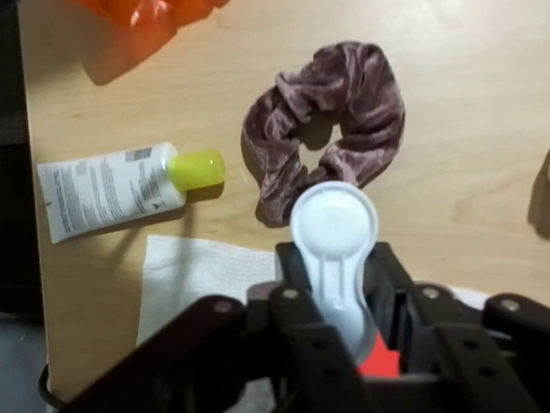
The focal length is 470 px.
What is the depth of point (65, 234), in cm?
30.9
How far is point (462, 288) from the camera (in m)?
0.28
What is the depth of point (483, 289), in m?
0.28
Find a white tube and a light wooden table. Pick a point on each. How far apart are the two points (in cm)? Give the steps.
White tube: pixel (105, 192), depth ≈ 29.0 cm
Light wooden table: pixel (479, 84), depth ≈ 27.3 cm
Difference in the image plane ≈ 23.2 cm
Depth difference = 29.0 − 27.3 = 1.7 cm
Distance = √(difference in the image plane² + depth difference²) = √(23.2² + 1.7²) = 23.3 cm
